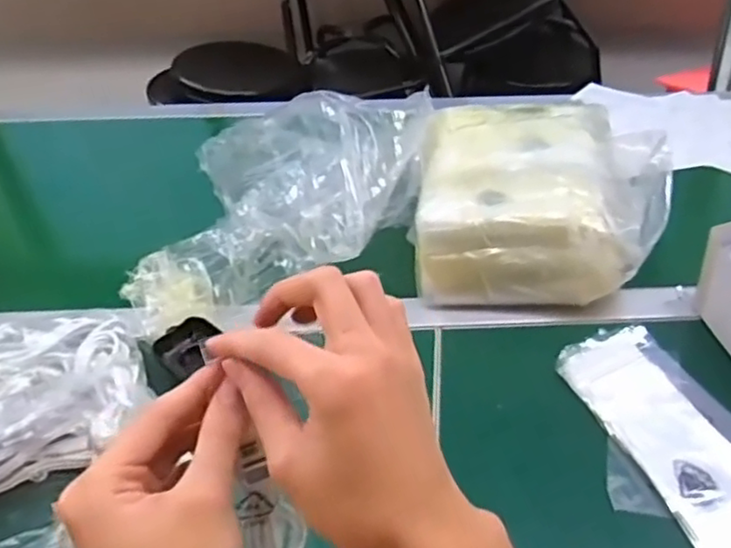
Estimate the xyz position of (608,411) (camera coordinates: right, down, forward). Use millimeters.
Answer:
(196, 110, 507)

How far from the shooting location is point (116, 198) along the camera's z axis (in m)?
2.594

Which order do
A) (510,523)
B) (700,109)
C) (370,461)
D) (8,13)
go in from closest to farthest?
(370,461) → (510,523) → (700,109) → (8,13)

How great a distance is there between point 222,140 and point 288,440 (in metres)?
0.574

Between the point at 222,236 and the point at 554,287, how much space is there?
12.90 inches

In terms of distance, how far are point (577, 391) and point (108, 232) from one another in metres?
2.381

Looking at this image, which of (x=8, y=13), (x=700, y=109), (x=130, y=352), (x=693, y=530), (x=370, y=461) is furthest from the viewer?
(x=8, y=13)

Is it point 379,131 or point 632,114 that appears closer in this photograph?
point 379,131

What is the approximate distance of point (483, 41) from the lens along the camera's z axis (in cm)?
143.7

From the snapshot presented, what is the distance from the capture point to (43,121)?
7.990 feet

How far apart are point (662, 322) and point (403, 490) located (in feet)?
1.311

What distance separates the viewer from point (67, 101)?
8.000 ft

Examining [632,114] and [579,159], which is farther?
[632,114]

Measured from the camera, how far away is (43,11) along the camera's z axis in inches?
89.30

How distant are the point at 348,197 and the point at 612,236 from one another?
234 mm

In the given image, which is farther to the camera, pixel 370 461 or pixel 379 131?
pixel 379 131

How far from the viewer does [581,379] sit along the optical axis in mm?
535

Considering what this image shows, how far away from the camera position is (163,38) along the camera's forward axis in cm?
235.4

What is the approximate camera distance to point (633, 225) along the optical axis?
550 mm

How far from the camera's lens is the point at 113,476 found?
0.316 metres

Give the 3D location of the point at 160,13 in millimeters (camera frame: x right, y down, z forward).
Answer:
(-652, -870, 2296)

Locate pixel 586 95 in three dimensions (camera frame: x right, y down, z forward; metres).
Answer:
(0.341, -0.274, 0.949)

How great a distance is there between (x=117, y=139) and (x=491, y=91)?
4.711 feet
